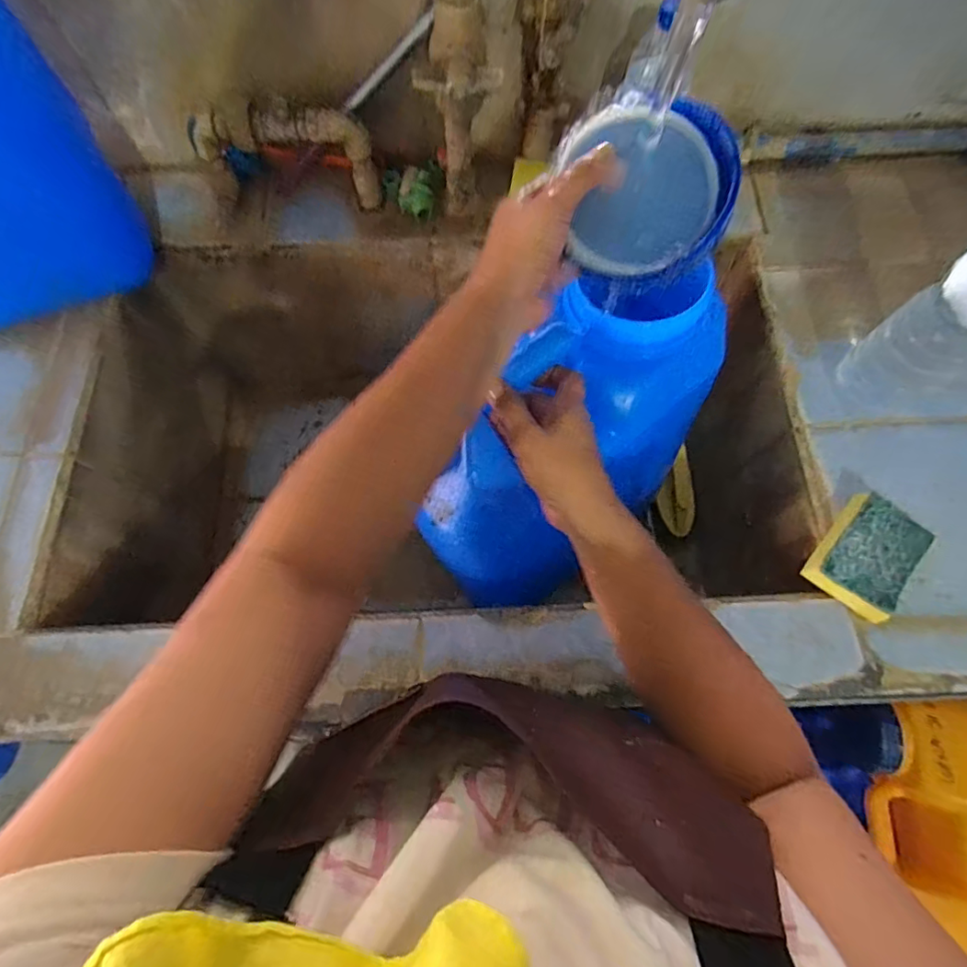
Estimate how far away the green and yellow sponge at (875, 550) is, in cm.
48.1
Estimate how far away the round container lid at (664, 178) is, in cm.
34.3
